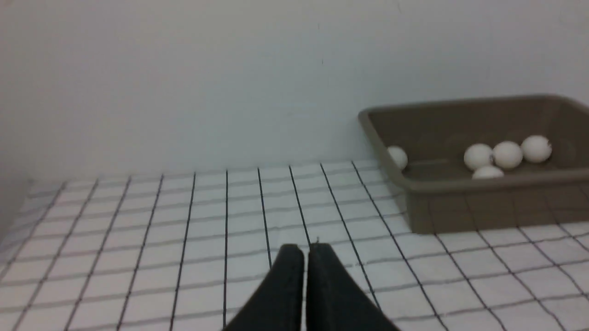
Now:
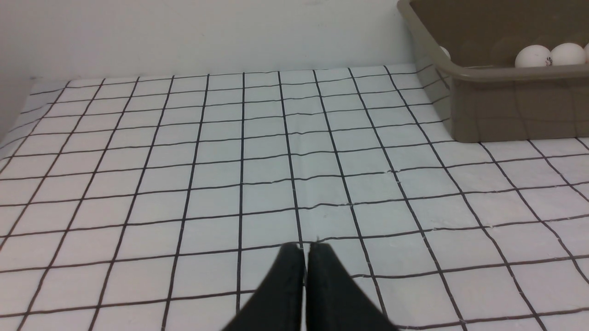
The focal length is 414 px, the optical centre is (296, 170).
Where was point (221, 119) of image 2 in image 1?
[206, 217]
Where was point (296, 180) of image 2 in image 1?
hidden
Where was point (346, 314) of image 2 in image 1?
on the gripper
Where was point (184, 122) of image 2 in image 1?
[173, 221]
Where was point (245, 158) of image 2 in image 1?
[229, 255]
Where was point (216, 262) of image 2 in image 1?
out of view
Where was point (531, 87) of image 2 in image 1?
[470, 190]
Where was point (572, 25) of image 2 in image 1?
[509, 124]
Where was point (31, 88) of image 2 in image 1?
[29, 190]
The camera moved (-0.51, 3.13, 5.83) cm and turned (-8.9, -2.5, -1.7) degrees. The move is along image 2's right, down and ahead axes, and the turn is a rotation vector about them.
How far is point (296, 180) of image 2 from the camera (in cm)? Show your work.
In image 1: hidden, so can't triangulate
Depth ≈ 38.0 cm
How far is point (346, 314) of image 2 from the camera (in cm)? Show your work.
In image 1: it moves with the camera, so can't triangulate
Depth ≈ 7.9 cm
